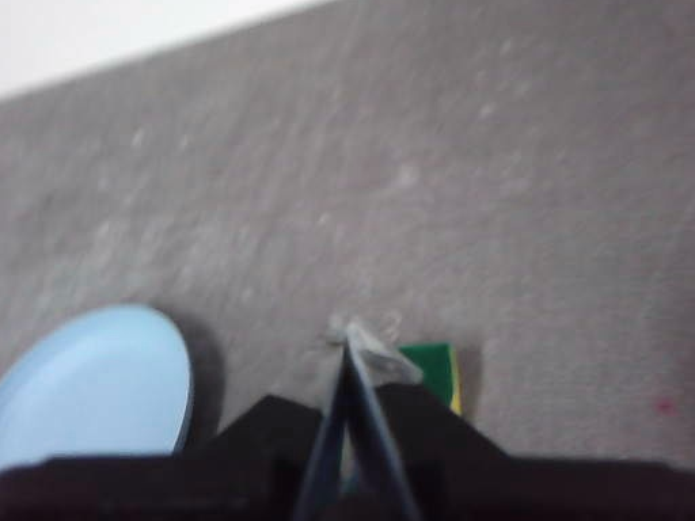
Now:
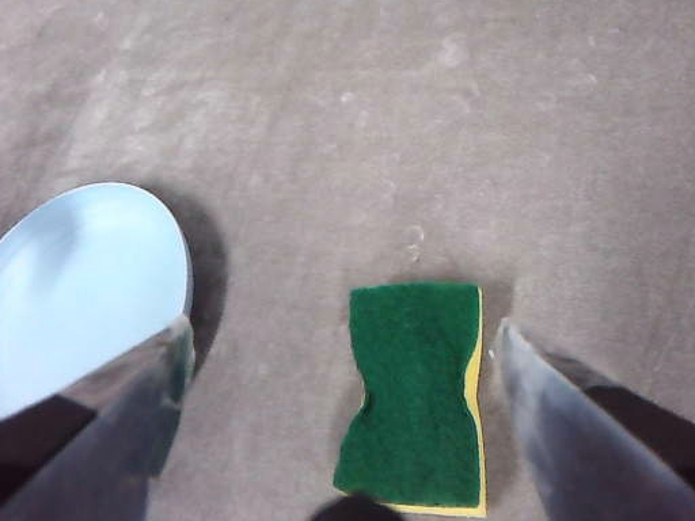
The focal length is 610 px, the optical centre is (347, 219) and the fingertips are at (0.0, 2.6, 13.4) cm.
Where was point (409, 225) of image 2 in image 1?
[386, 313]
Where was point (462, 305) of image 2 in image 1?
[437, 360]
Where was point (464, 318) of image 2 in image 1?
[441, 372]
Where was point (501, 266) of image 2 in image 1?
[468, 336]
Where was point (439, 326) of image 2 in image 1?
[419, 381]
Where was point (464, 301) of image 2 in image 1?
[439, 356]
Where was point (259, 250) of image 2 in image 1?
[254, 352]
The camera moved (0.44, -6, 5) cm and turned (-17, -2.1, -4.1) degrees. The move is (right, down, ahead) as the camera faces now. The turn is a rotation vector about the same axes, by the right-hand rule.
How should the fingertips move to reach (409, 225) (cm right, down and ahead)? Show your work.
Match in image 1: (386, 313)
Lens distortion: small
Without the rotation = (386, 313) rotated by (17, 2.1, 4.1) degrees = (408, 134)
Parallax in y = 134 - 225 = -91 px
Pixels from centre = 134 - 219 = -85 px
Depth = (focal length · move down - pixels from centre · move ahead) / parallax = (610 · (-6) - (-85) · 5) / (-91) = (-3660 - (-425)) / (-91) = -3235 / (-91) = 35.5 cm
Right of the camera = (x - centre x) · depth / focal length = (409 - 347) · 35.5 / 610 = 3.6 cm
Down from the camera = (y - centre y) · depth / focal length = (225 - 219) · 35.5 / 610 = 0.3 cm
From the fingertips = (right, down, depth) - fingertips = (3.6, 0.3, 35.5) - (0.0, 2.6, 13.4) = (3.6, -2.3, 22.1) cm
Between the fingers? no
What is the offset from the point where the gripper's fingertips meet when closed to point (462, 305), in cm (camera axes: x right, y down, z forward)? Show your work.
Match in image 1: (437, 360)
Lens distortion: small
Without the rotation = (437, 360) rotated by (17, 2.1, 4.1) degrees = (454, 184)
Parallax in y = 184 - 305 = -121 px
Pixels from centre = 184 - 219 = -35 px
Depth = (focal length · move down - pixels from centre · move ahead) / parallax = (610 · (-6) - (-35) · 5) / (-121) = (-3660 - (-175)) / (-121) = -3485 / (-121) = 28.8 cm
Right of the camera = (x - centre x) · depth / focal length = (462 - 347) · 28.8 / 610 = 5.4 cm
Down from the camera = (y - centre y) · depth / focal length = (305 - 219) · 28.8 / 610 = 4.1 cm
From the fingertips = (right, down, depth) - fingertips = (5.4, 4.1, 28.8) - (0.0, 2.6, 13.4) = (5.4, 1.5, 15.4) cm
Between the fingers? no
